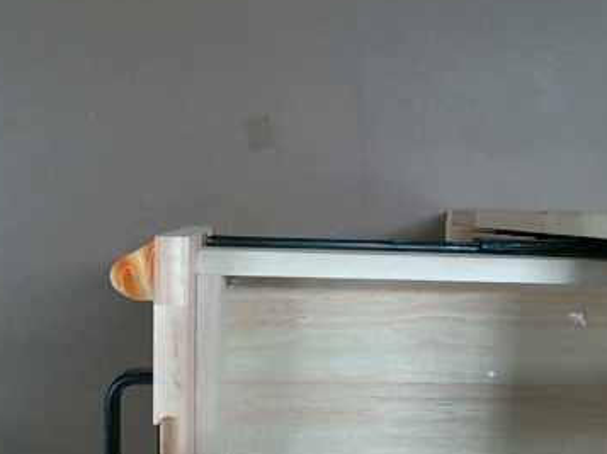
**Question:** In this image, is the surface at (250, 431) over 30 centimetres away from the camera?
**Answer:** Yes

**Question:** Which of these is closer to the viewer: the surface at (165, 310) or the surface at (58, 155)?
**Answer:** The surface at (165, 310)

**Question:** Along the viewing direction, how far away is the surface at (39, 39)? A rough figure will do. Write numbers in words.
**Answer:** Sixty centimetres

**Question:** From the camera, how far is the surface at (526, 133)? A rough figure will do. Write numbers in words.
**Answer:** Sixty-four centimetres

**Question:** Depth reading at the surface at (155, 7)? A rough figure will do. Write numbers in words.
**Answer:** Sixty-one centimetres

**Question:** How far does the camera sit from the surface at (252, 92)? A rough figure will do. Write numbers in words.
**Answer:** Sixty-two centimetres

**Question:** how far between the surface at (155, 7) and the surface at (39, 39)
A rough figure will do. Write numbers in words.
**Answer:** Eleven centimetres

